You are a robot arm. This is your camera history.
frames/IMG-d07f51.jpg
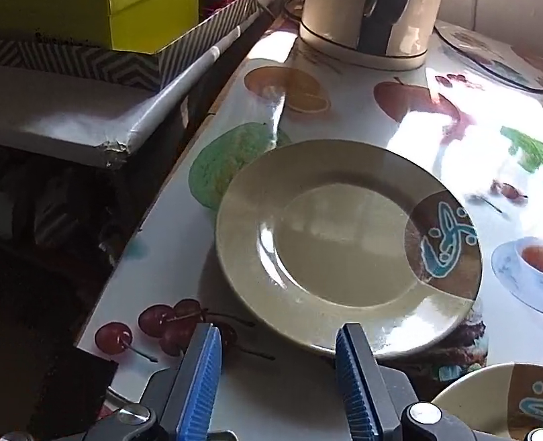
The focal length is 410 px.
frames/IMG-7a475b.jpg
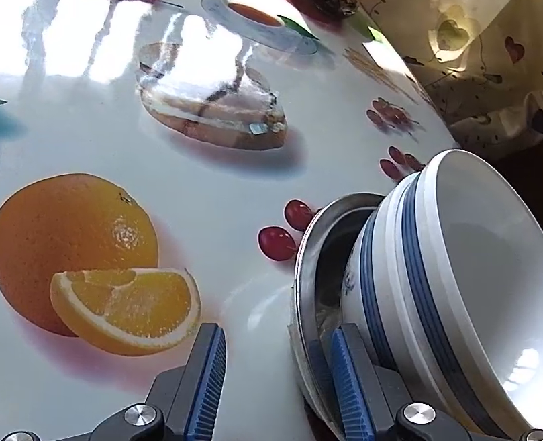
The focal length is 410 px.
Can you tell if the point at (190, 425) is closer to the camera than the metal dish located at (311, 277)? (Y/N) Y
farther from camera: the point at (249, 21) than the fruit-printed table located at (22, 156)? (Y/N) Y
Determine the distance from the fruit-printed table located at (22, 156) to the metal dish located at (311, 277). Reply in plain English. The actual distance between the fruit-printed table located at (22, 156) and the metal dish located at (311, 277) is close to 118 millimetres.
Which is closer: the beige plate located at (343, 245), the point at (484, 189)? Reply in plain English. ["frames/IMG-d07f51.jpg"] From the camera's viewpoint, the closer of the beige plate located at (343, 245) and the point at (484, 189) is the beige plate located at (343, 245).
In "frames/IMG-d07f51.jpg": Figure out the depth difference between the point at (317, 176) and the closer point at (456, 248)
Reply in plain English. With the point at (456, 248) set to zero depth, the point at (317, 176) sits at 35 millimetres.
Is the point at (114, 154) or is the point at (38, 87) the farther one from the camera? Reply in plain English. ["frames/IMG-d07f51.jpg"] Looking at the point at (114, 154) and the point at (38, 87), the one further back is the point at (38, 87).
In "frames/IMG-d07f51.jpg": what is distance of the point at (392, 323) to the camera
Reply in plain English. As far as I can tell, the point at (392, 323) is 186 millimetres from the camera.
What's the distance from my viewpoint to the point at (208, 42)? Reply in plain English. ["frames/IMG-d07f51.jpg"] Looking through the camera, the point at (208, 42) is about 378 millimetres away.
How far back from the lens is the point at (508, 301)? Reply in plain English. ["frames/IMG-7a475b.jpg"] The camera depth at the point at (508, 301) is 153 millimetres.
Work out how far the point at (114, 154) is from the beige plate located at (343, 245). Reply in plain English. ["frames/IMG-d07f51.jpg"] From the point at (114, 154) to the beige plate located at (343, 245) it is 173 millimetres.
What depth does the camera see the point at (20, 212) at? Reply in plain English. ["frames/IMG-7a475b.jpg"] The distance between the lens and the point at (20, 212) is 127 millimetres.
